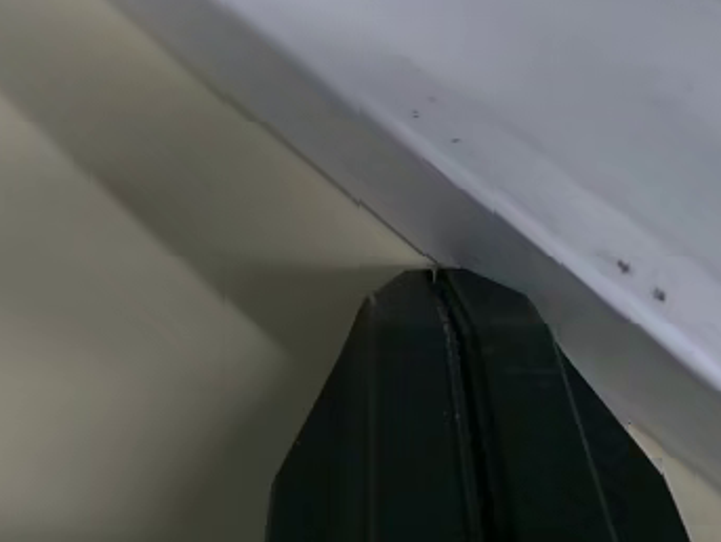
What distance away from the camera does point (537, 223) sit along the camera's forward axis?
0.090m

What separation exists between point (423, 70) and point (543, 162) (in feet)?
0.067

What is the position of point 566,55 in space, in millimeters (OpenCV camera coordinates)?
(30, -32, 119)

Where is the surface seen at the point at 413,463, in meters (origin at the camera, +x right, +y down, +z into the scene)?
(0.004, 0.014, 0.062)

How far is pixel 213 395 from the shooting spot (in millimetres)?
93

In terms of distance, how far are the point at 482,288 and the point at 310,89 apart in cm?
3.3

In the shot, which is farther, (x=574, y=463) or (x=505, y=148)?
(x=505, y=148)

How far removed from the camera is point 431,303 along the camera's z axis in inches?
3.06

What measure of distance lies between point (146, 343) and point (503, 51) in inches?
2.52

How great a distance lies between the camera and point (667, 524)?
0.062 meters

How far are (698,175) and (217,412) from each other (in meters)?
0.071

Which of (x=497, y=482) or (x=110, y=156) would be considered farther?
(x=110, y=156)

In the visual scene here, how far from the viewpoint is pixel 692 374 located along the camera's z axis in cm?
8.5

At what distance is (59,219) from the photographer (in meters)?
0.101

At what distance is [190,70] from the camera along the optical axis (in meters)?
0.110

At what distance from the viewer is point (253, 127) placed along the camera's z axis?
0.107m

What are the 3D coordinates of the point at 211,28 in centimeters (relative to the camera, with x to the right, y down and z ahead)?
(-1.9, -3.1, 10.4)

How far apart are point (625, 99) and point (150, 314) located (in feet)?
0.235

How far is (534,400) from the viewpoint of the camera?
0.068m

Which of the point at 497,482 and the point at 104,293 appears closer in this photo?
the point at 497,482

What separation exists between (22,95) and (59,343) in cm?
3.7
